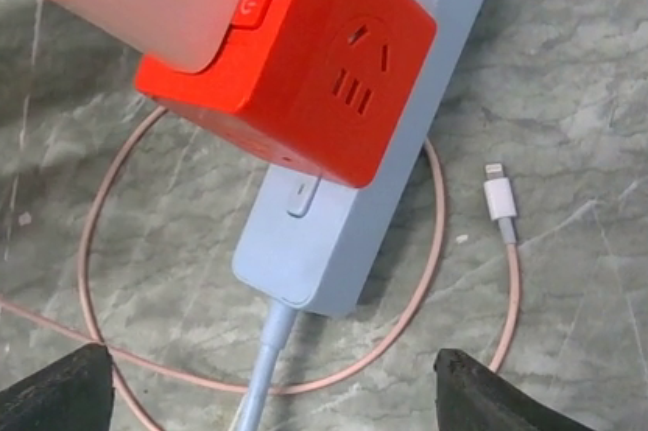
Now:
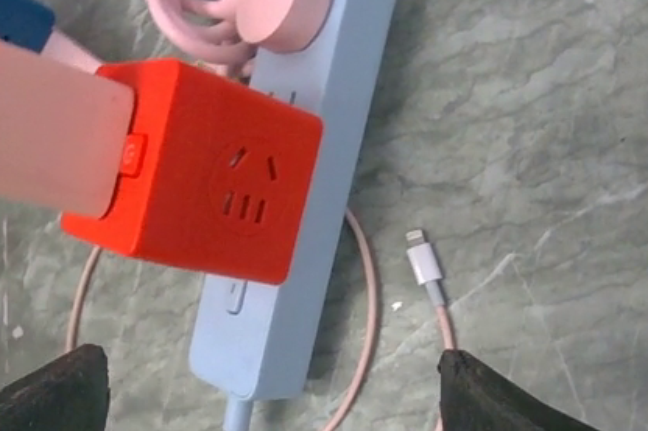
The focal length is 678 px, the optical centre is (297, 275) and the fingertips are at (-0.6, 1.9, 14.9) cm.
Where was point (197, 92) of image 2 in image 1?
out of view
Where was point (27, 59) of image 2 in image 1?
out of view
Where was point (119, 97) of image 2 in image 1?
out of view
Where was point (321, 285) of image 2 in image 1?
[393, 204]
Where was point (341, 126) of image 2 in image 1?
[447, 38]
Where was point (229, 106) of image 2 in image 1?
out of view
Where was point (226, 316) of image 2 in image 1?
[287, 218]
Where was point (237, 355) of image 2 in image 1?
[295, 260]
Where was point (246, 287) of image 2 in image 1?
[317, 189]
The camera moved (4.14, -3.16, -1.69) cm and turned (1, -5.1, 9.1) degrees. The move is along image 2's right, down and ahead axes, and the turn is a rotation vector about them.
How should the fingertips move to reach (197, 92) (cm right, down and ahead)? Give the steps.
Match in image 1: out of view, so can't triangulate
Depth by eye ≈ 19.4 cm
Right of the camera = (x - centre x) · depth / focal length = (197 - 297) · 19.4 / 678 = -2.9 cm
Down from the camera = (y - centre y) · depth / focal length = (92 - 275) · 19.4 / 678 = -5.2 cm
Offset = (right, down, depth) - fingertips = (-2.9, -5.2, 19.4) - (-0.6, 1.9, 14.9) = (-2.3, -7.1, 4.5) cm
Would the fingertips close on that exact spot? no
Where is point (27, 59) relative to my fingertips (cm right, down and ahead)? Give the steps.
Match in image 1: out of view, so can't triangulate
Depth by eye ≈ 18.3 cm
Right of the camera = (x - centre x) · depth / focal length = (27 - 297) · 18.3 / 678 = -7.3 cm
Down from the camera = (y - centre y) · depth / focal length = (59 - 275) · 18.3 / 678 = -5.8 cm
Offset = (right, down, depth) - fingertips = (-7.3, -5.8, 18.3) - (-0.6, 1.9, 14.9) = (-6.7, -7.7, 3.4) cm
Would the fingertips close on that exact spot? no
